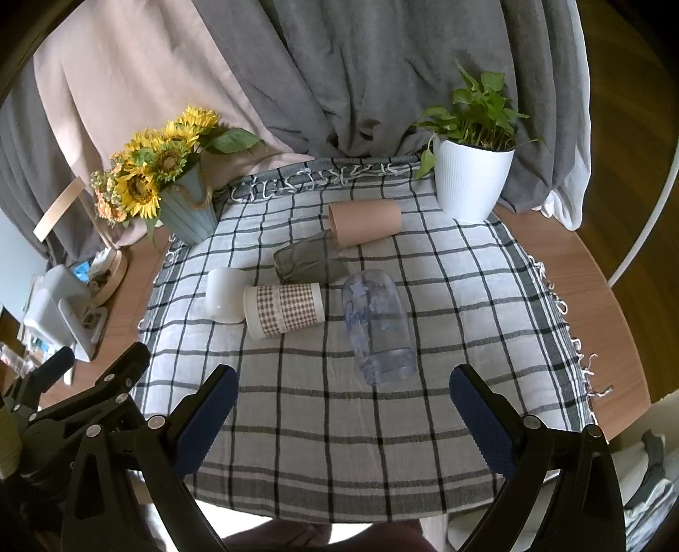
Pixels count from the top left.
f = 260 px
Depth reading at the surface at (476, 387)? 3.3 inches
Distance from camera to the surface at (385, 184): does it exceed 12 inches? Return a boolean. true
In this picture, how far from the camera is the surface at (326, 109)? 16.4 inches
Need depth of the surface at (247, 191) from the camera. 21.4 inches
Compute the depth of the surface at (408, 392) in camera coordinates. 10.8 inches
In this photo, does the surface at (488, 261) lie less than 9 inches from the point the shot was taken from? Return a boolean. false
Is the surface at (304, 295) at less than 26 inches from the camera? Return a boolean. true
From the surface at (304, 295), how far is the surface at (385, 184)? 13.2 inches
